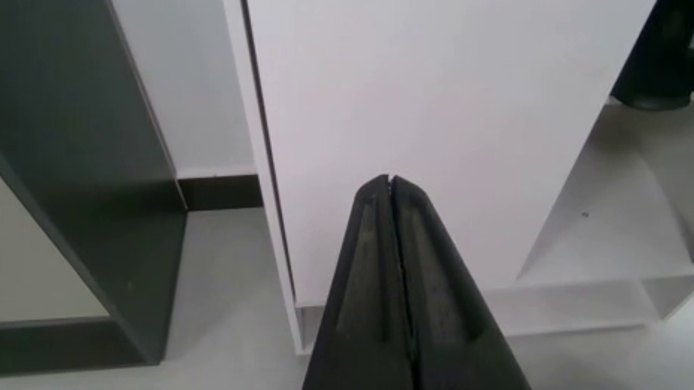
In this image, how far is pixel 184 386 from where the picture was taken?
53.8cm

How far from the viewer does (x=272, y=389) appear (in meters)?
0.536

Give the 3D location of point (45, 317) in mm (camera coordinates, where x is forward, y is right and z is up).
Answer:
(452, -284, -115)

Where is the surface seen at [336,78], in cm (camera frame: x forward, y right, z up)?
(30.4, -0.7, 7.1)

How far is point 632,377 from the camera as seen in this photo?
1.801 ft

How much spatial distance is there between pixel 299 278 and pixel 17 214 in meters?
0.225

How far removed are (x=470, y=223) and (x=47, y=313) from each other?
396 mm

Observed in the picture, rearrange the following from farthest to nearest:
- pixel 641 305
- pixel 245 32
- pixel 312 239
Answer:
1. pixel 641 305
2. pixel 312 239
3. pixel 245 32

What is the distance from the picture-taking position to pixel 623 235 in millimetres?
516

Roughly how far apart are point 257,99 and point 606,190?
433mm

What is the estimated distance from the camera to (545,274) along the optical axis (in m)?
0.492

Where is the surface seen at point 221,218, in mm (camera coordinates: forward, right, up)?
(698, -180, -35)

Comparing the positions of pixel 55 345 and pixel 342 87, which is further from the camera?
pixel 55 345

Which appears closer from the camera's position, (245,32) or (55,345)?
(245,32)

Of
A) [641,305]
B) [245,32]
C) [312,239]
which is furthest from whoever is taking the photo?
[641,305]

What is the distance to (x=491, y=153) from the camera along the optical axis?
358 millimetres

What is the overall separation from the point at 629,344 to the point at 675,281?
9.6cm

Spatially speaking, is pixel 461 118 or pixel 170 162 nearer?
pixel 461 118

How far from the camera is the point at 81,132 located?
1.371 ft

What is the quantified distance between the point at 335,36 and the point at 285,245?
0.194 metres

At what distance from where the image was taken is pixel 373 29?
0.926 feet

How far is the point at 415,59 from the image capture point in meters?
0.299

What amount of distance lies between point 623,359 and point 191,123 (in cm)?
59.1
